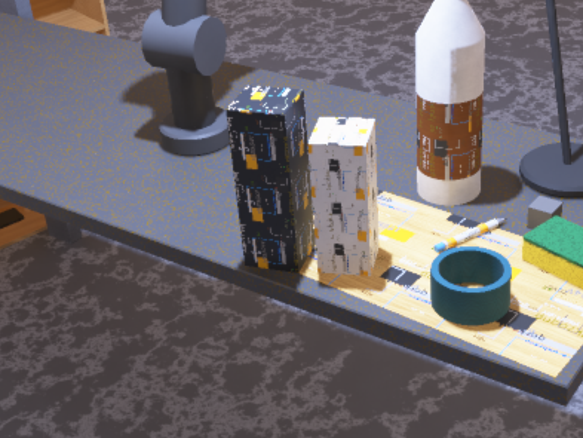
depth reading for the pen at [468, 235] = 1.3 metres
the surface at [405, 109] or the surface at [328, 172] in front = the surface at [328, 172]
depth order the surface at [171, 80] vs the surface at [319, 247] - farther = the surface at [171, 80]
